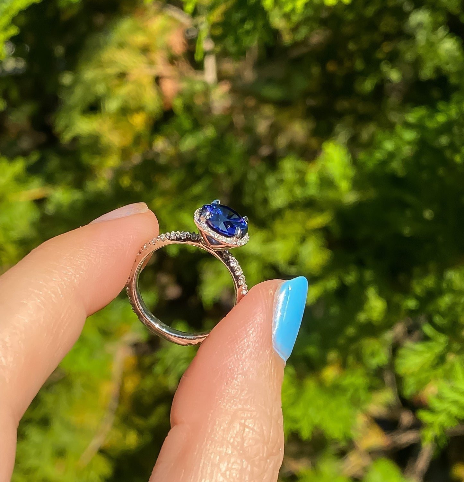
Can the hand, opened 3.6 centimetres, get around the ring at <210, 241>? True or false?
True.
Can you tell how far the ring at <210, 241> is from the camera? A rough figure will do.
About 11 centimetres from the camera.
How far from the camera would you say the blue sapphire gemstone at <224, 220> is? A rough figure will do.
10 centimetres, roughly.
